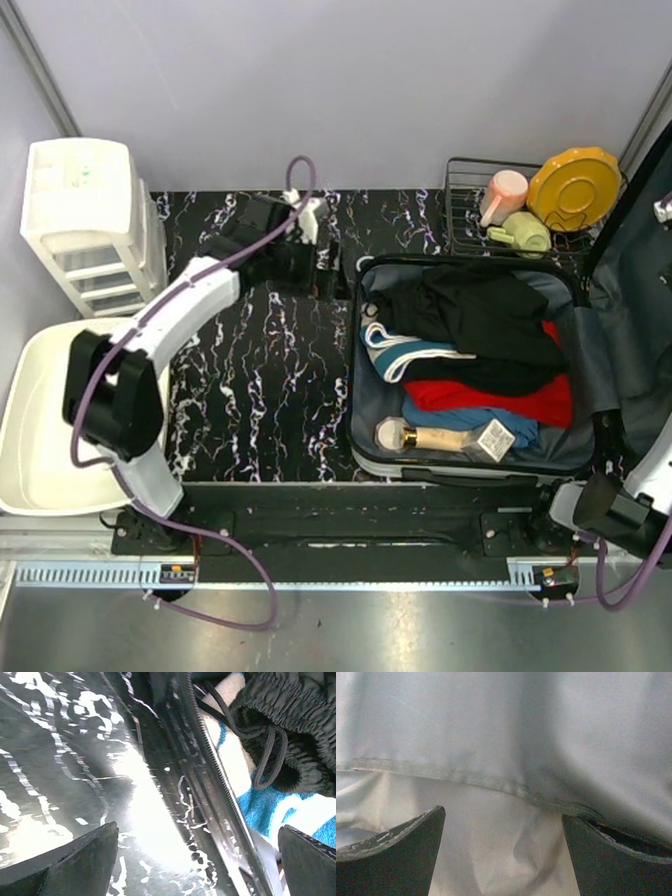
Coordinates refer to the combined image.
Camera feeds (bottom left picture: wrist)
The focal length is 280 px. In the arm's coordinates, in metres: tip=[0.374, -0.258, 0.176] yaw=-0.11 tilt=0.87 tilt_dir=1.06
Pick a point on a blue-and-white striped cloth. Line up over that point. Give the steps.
Blue-and-white striped cloth: at (293, 813)
Spot straight below the gripper: (136, 800)
Gap right in the image ~ 0.108 m
Gap up in the image ~ -0.003 m
Image right, in the arm's axes = (cos(yaw), sin(yaw)) = (cos(-0.11), sin(-0.11)) = (0.994, -0.110)
Image up, in the arm's axes = (-sin(yaw), cos(yaw)) = (0.110, 0.994)
Move = gap right * image right + gap up * image up = 0.108 * (0.994, -0.110) + (-0.003) * (0.110, 0.994) = (0.107, -0.015) m
New position = tip + move = (0.374, -0.258) + (0.107, -0.015) = (0.481, -0.273) m
Distance to move = sqrt(0.107**2 + (-0.015)**2) = 0.108 m
Lined up before the move (within 0.02 m)? 0.108 >= 0.02, so no
